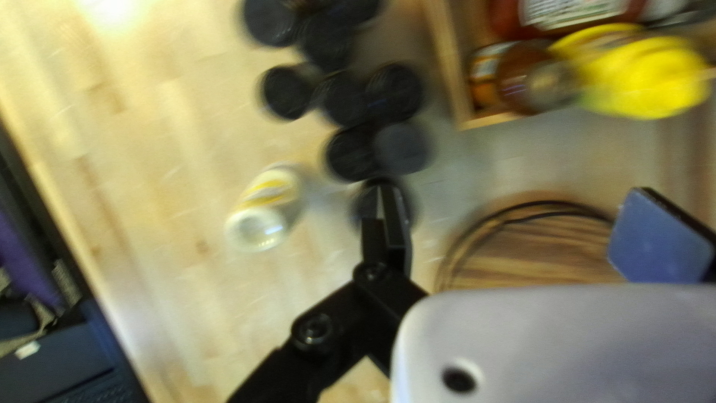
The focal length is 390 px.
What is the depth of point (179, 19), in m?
0.396
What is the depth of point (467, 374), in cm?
6.6
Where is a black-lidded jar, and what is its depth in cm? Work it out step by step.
Location: (393, 87)
Endpoints: (388, 64), (401, 121)
Size in pixels = sqrt((401 - 388)^2 + (121 - 64)^2) = 58 px
True size: about 4.5 cm
Depth = focal length * true size / size in pixels = 390 * 4.5 / 58 = 30.3 cm
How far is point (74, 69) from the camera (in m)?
0.416
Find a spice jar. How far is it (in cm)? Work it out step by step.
Location: (523, 80)
Endpoints: (519, 41), (527, 114)
Size in pixels = sqrt((527 - 519)^2 + (114 - 41)^2) = 73 px
True size: about 5.5 cm
Depth = focal length * true size / size in pixels = 390 * 5.5 / 73 = 29.4 cm
